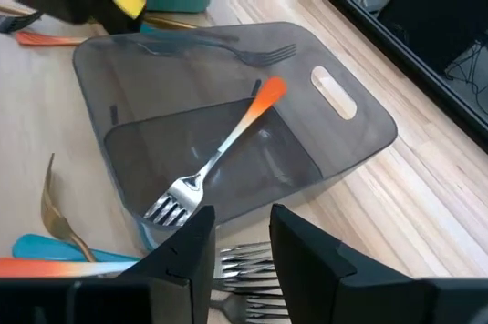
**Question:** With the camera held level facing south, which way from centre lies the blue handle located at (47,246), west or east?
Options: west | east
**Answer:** east

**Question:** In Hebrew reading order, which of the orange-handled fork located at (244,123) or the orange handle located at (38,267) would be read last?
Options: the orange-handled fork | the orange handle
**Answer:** the orange handle

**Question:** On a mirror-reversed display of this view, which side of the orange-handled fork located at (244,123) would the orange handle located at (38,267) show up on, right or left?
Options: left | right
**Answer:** right

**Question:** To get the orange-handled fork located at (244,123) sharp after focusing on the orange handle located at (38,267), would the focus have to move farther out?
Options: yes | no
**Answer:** yes

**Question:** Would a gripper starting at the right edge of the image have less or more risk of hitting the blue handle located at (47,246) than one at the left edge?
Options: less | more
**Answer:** less

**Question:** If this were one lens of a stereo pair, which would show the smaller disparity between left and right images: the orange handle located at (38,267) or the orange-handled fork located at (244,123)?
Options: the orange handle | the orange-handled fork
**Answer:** the orange-handled fork

